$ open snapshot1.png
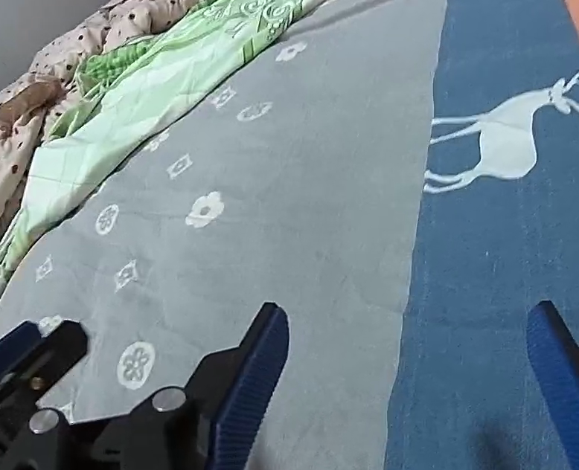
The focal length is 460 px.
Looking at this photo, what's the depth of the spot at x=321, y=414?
23.8 cm
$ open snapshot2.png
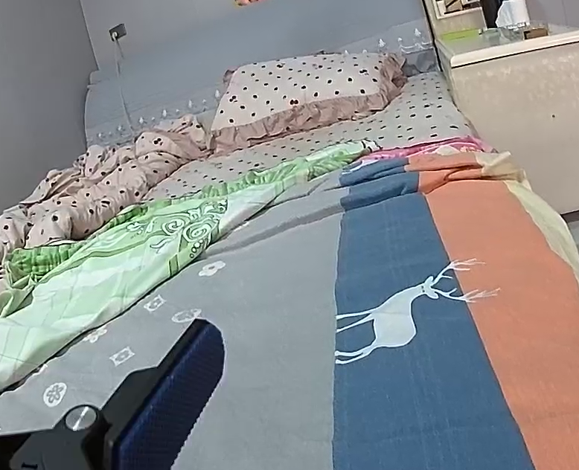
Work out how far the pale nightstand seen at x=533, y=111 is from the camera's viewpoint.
113.1 cm
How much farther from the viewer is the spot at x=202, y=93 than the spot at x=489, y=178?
156.8 cm
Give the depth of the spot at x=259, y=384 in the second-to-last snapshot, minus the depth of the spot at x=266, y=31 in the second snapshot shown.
-197.5 cm
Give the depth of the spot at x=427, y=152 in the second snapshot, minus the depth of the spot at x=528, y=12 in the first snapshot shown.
43.6 cm
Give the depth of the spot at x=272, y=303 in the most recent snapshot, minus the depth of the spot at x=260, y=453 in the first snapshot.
31.7 cm
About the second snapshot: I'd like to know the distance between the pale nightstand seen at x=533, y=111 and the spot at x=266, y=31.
140.7 cm
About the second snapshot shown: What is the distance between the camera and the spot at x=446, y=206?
56.9 cm
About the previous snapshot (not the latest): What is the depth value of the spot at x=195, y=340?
33.5 cm
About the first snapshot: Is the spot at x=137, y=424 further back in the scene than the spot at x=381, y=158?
no
